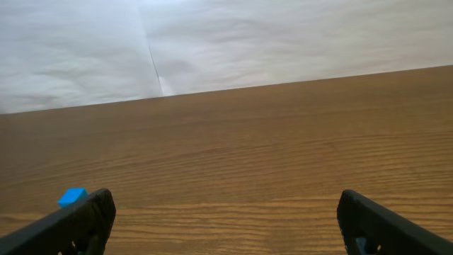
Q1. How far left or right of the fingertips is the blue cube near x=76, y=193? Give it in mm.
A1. 219 mm left or so.

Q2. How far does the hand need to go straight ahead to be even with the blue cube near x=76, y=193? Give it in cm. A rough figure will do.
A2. Approximately 17 cm.

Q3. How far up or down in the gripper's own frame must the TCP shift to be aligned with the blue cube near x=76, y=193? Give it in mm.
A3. It's 164 mm down.

